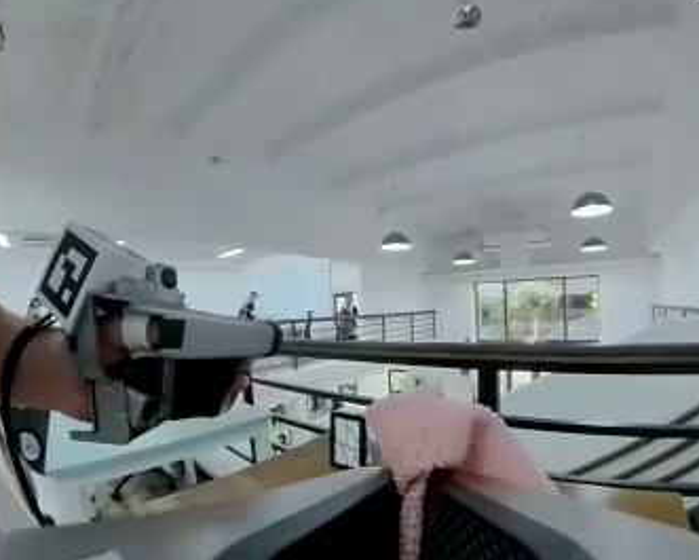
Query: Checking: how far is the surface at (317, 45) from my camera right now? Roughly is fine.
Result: ~2.9 m
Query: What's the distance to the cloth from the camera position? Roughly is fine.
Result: ~0.1 m
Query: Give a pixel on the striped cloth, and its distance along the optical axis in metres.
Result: not in view
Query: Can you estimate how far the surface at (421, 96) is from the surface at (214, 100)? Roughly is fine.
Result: ~2.4 m
